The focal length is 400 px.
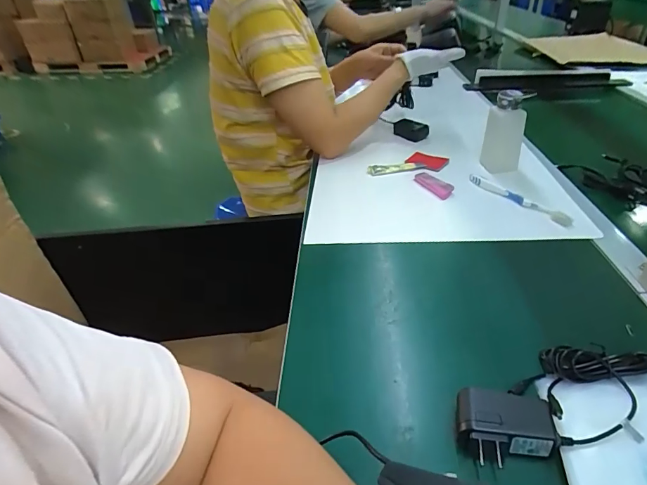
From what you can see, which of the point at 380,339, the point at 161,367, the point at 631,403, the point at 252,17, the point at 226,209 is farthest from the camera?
the point at 226,209

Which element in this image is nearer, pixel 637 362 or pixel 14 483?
pixel 14 483

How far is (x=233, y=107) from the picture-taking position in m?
0.766

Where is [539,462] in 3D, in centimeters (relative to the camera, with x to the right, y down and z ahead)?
(16.8, 17.1, 29.5)

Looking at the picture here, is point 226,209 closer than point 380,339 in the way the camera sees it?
No

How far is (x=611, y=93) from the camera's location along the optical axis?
1147mm

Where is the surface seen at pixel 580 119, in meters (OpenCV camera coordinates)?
(0.827, -0.398, 1.209)

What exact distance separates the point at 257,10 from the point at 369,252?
0.414 meters

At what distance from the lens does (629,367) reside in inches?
13.49

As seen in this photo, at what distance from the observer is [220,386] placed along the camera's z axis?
0.300m

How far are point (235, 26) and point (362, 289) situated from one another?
0.495 meters

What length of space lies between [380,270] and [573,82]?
42.06 inches

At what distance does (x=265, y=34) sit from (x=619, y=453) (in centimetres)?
71.5

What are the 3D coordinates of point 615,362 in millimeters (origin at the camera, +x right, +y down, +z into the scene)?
(270, 111, 346)

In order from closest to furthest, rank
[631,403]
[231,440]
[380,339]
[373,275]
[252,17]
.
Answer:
[231,440] < [631,403] < [380,339] < [373,275] < [252,17]

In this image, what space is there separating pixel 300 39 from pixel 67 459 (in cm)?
69.8

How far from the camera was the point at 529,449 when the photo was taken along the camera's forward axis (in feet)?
0.969

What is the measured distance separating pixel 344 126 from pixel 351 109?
0.036 m

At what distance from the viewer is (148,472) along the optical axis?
0.740 feet

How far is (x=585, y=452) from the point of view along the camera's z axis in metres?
0.287

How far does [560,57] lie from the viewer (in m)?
1.613

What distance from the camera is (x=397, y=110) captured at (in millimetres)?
946

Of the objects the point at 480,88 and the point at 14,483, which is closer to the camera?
the point at 14,483
